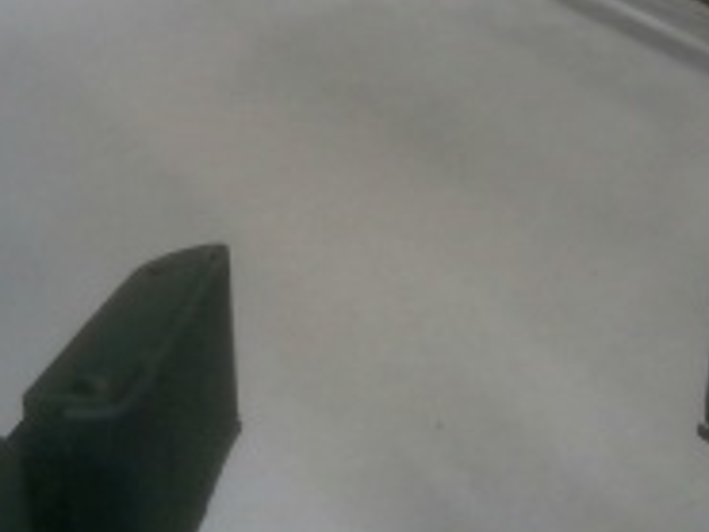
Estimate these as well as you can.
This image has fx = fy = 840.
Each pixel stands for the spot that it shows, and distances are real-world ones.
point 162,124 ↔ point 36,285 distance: 6.2 cm
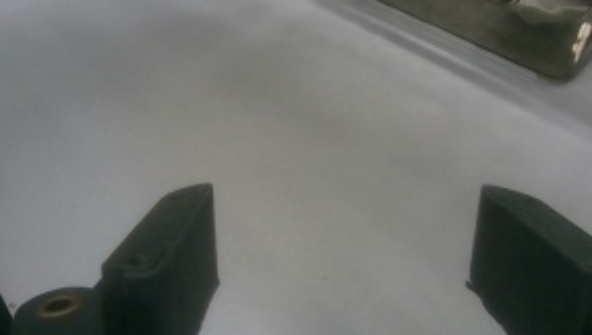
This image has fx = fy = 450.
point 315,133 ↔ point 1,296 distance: 15.6 cm
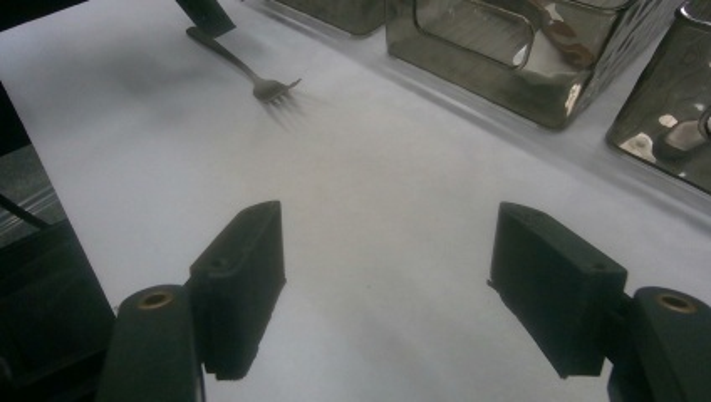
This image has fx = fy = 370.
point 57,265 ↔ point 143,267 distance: 15.7 cm
